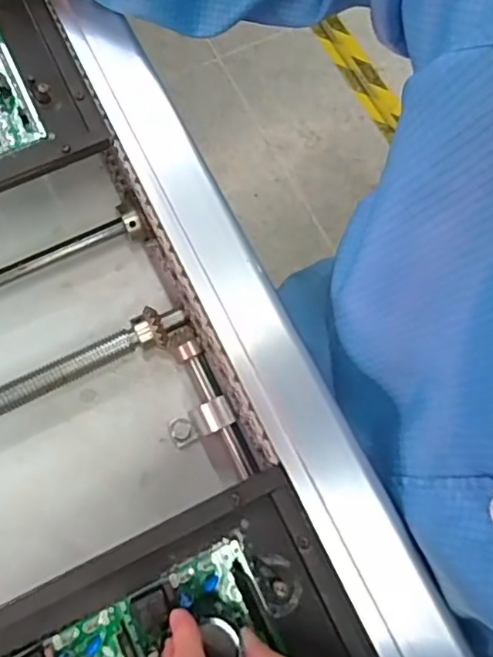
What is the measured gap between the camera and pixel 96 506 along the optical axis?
455 millimetres

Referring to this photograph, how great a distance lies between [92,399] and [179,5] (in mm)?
308

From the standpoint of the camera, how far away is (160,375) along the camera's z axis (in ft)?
1.59

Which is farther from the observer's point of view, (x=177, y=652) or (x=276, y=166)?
(x=276, y=166)

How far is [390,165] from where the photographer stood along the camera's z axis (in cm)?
31.2

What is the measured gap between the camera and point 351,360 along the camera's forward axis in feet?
1.33

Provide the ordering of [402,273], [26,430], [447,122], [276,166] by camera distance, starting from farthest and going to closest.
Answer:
[276,166] → [26,430] → [402,273] → [447,122]

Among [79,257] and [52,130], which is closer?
[52,130]

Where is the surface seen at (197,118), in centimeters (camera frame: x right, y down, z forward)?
(-10.6, -45.5, 121.0)

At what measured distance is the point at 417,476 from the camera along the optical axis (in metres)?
0.38

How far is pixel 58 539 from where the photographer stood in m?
0.45

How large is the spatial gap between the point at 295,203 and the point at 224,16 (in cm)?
84.2

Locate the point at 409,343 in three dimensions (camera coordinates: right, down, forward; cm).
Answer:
(9.3, 0.5, 37.0)

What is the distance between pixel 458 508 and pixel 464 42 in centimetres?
23.7

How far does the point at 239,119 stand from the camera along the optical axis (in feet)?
4.08

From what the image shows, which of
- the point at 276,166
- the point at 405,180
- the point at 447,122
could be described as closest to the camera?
the point at 447,122

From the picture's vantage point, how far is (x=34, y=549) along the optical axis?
443mm

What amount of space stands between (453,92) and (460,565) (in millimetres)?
232

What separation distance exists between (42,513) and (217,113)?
990mm

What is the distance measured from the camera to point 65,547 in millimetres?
447

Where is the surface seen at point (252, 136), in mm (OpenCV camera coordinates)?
(13, -422, 1246)

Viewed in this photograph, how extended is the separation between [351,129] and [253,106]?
0.22 m

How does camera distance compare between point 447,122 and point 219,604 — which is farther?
point 219,604
